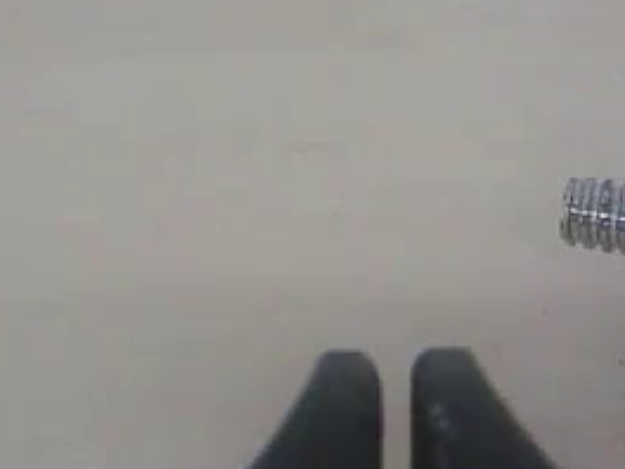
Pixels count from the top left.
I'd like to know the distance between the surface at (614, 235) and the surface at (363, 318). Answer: Approximately 10.6 centimeters.
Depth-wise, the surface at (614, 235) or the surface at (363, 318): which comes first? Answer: The surface at (614, 235).
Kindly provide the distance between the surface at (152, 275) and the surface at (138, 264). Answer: Approximately 1.1 centimeters.
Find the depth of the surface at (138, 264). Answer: Approximately 44.6 centimeters.
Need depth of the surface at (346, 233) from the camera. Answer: Approximately 45.1 centimeters.
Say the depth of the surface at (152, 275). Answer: Approximately 43.9 centimeters.
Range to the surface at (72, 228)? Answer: Approximately 46.8 centimeters.
